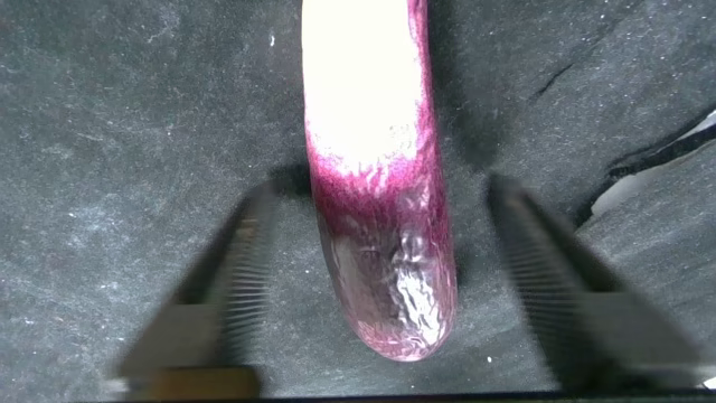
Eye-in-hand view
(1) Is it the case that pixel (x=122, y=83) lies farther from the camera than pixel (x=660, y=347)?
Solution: Yes
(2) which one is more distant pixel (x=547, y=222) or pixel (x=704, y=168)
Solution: pixel (x=704, y=168)
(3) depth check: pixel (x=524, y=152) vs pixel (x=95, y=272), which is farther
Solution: pixel (x=95, y=272)
